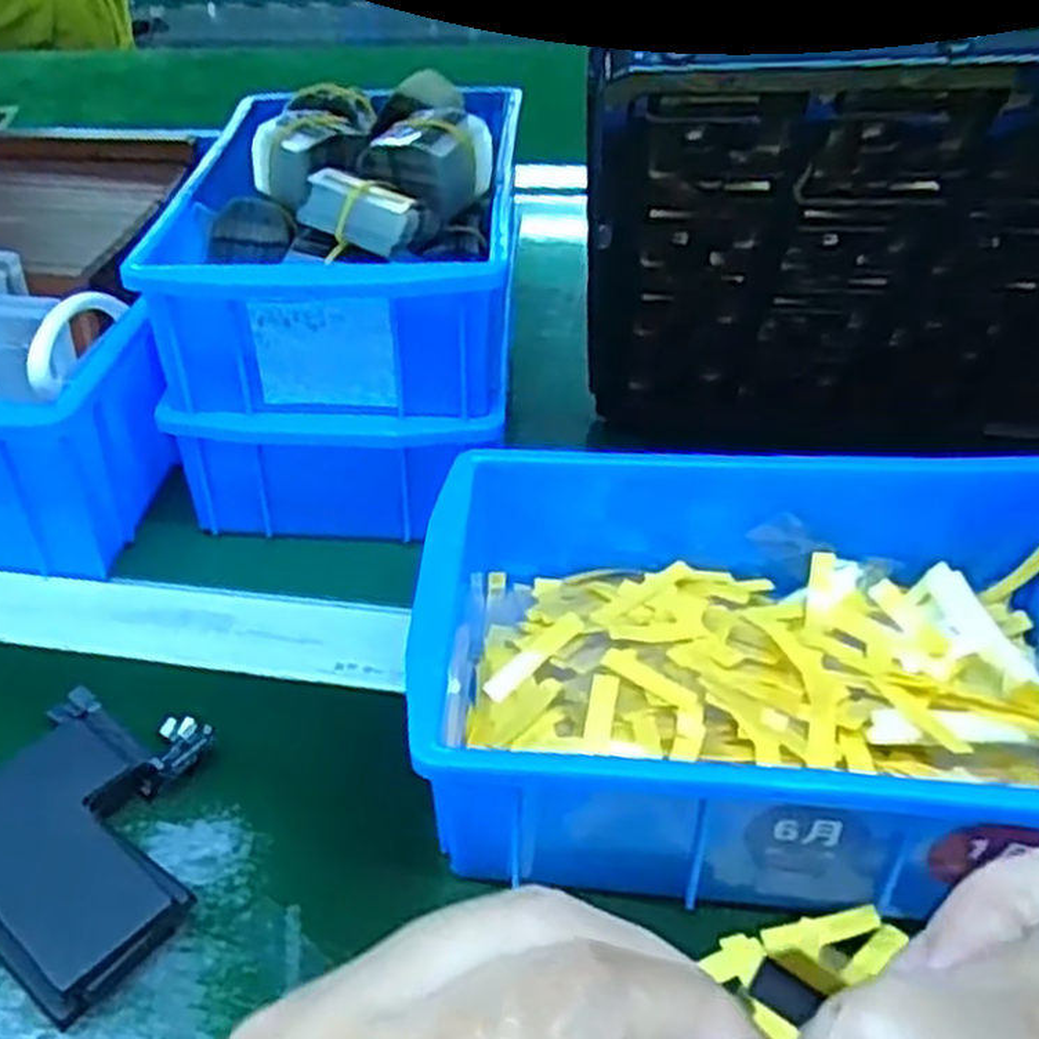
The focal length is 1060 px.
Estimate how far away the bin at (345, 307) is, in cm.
44.1
